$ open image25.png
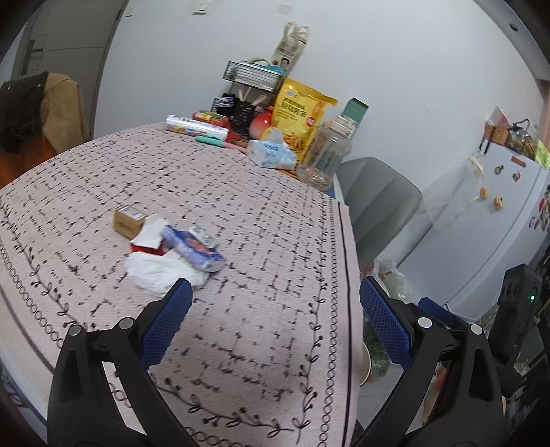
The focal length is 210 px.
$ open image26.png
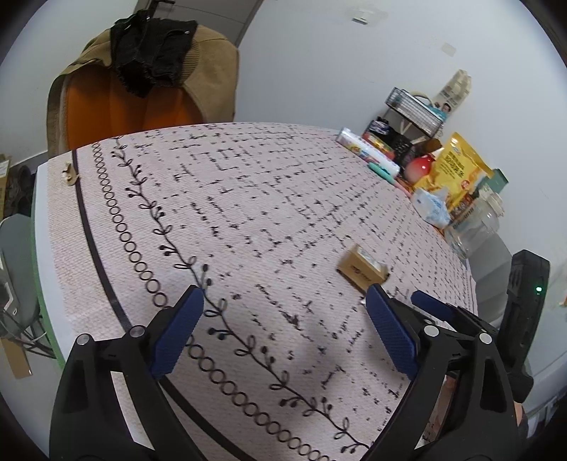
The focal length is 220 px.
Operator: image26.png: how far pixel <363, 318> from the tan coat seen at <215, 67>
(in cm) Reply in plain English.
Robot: 61.7 centimeters or so.
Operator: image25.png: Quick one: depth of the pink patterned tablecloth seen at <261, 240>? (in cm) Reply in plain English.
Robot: Looks like 34.1 centimeters.
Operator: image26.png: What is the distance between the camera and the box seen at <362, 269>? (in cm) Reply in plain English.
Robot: About 21.3 centimeters from the camera.
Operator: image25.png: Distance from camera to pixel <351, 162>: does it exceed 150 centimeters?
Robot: No
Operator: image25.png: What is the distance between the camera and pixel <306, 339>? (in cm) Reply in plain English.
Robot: 22.4 centimeters.
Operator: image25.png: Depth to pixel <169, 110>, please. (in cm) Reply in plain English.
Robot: Close to 104.7 centimeters.
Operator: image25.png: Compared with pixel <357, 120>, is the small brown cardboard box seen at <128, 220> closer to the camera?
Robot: Yes
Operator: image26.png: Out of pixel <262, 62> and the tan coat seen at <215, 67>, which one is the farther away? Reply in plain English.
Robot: Pixel <262, 62> is deeper.
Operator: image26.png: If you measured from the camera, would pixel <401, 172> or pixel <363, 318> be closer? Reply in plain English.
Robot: Pixel <363, 318> is nearer.
